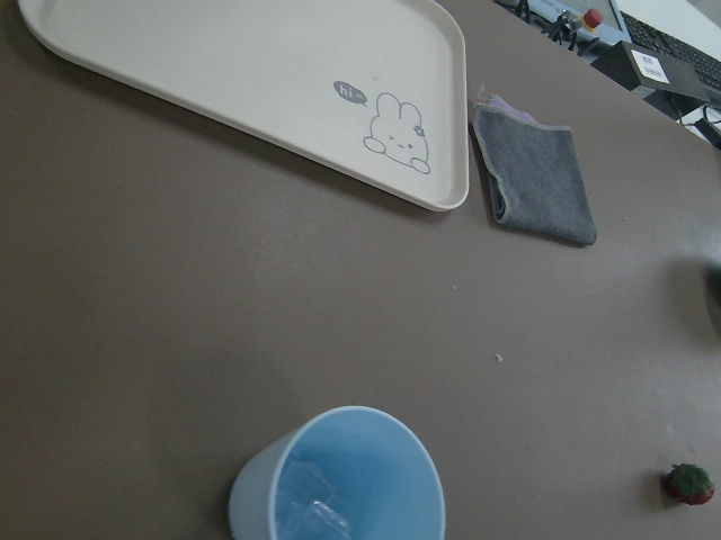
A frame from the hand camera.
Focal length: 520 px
How far into the scene is the spot at column 613, row 50, counting from the camera? 32.0 inches
How far off is the spot at column 465, row 201 from the spot at column 407, row 232? 2.9 inches
I want to know how far the spot at column 474, row 190 is from the camera. 16.8 inches
which is nearer, the spot at column 465, row 201 or the spot at column 578, row 75 the spot at column 465, row 201
Depth check: which is nearer the camera, the spot at column 457, row 209 or the spot at column 221, row 74? the spot at column 221, row 74
